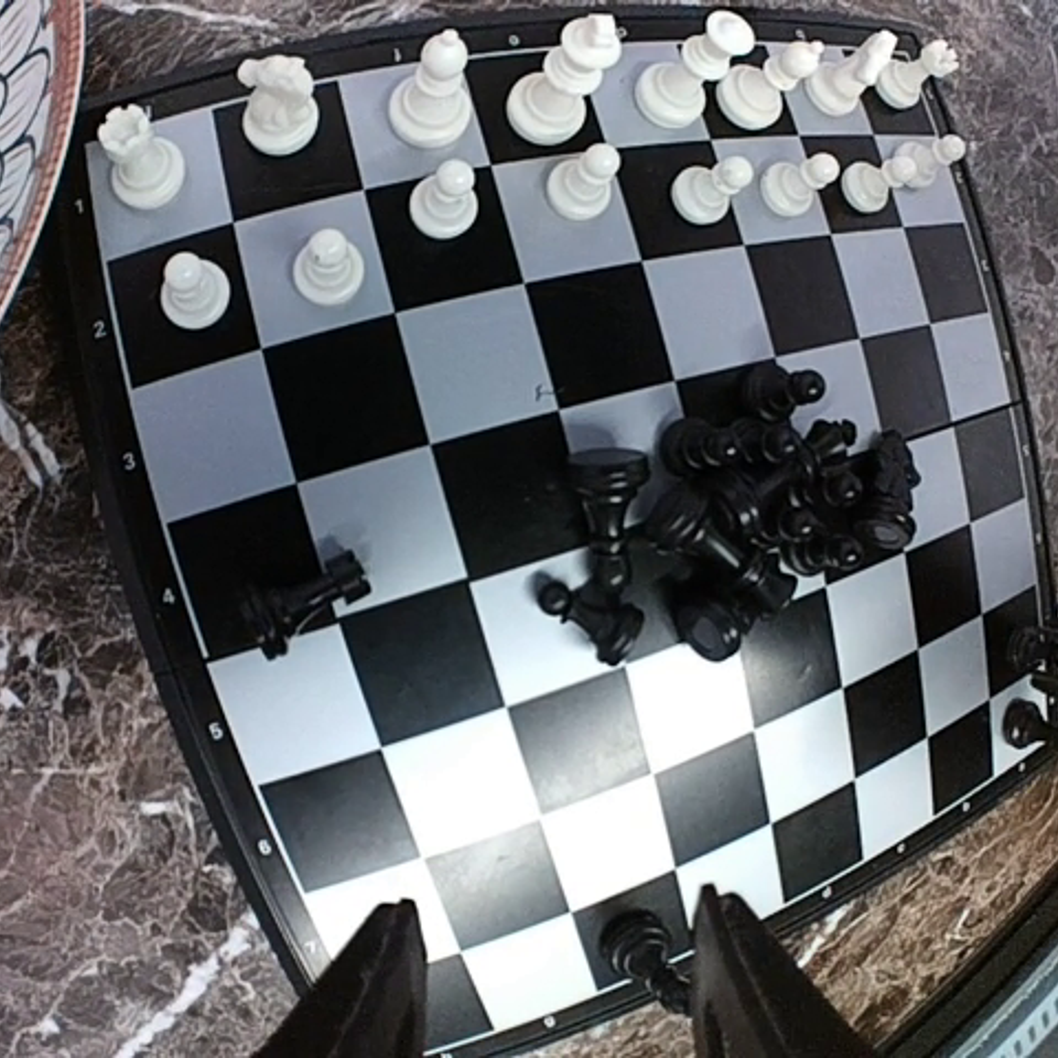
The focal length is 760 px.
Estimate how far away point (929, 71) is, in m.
0.183
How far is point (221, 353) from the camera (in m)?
0.157
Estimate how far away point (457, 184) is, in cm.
14.7
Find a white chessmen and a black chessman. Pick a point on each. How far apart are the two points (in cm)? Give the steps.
White chessmen: pixel (146, 177), depth ~ 14.1 cm
Black chessman: pixel (274, 611), depth ~ 15.3 cm
Difference across the image ~ 10.1 cm
Depth difference = 15.3 - 14.1 = 1.2 cm
Distance = sqrt(difference across the image**2 + depth difference**2) = sqrt(10.1**2 + 1.2**2) = 10.2 cm
